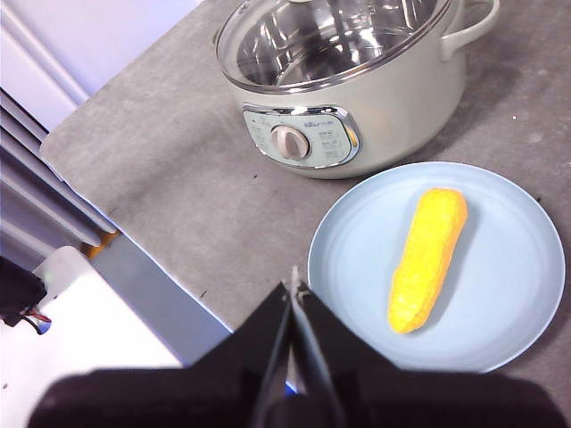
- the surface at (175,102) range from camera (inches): 26.0
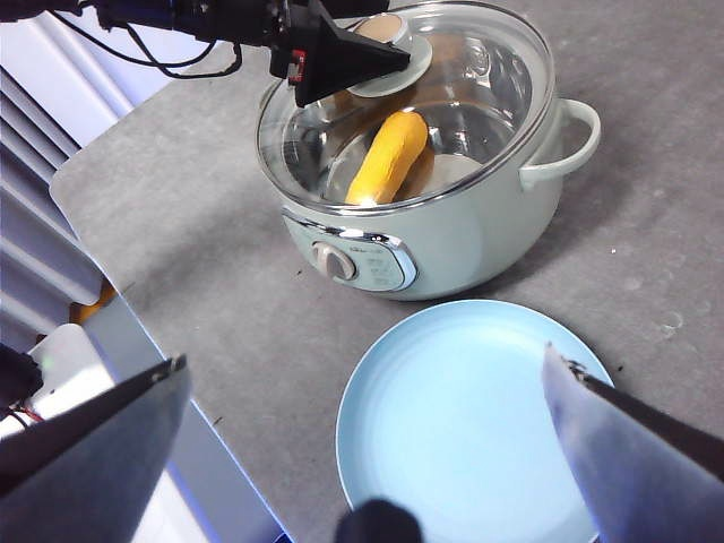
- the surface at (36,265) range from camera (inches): 56.4
